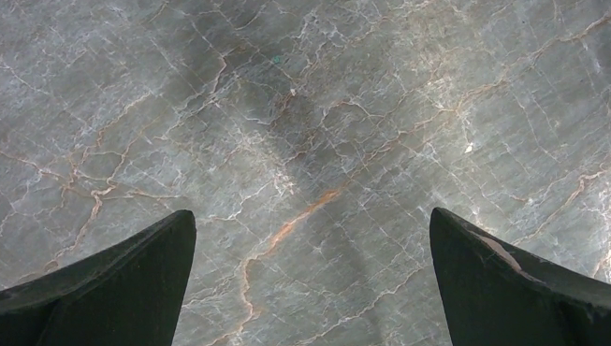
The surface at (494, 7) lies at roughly 0.200 m from the camera.
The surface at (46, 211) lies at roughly 0.230 m from the camera.
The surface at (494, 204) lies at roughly 0.248 m from the camera.
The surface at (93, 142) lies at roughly 0.216 m from the camera.
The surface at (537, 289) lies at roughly 0.076 m from the camera.
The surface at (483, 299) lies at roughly 0.099 m from the camera.
